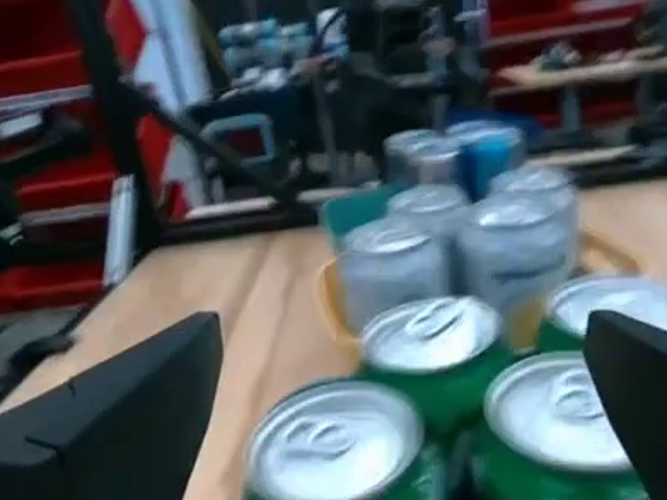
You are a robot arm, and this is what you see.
Find the left/right offset of the green soda can near (343, 465) relative to the tips of the gripper.
left: 0.013m
How far ahead, along the approach direction, is the blue can near (492, 144) from the gripper fingers?
around 0.383m
The blue can near (492, 144) right of the gripper? Reply YES or NO.
YES
By how much should the gripper move forward to bring its tips level with the silver-topped can near (393, 258)?
around 0.188m
